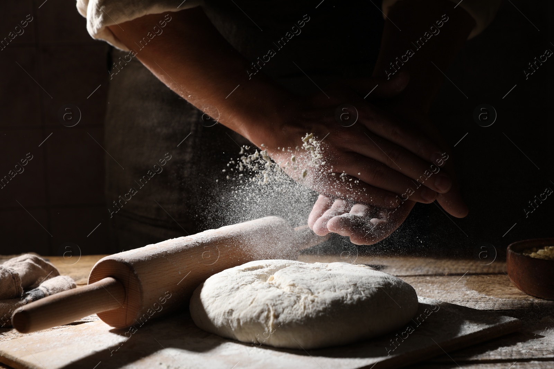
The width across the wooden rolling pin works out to 65 mm.
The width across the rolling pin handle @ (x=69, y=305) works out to 27 mm.
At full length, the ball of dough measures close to 203 mm.
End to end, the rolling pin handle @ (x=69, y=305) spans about 103 mm.
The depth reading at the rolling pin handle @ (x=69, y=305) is 617 mm.
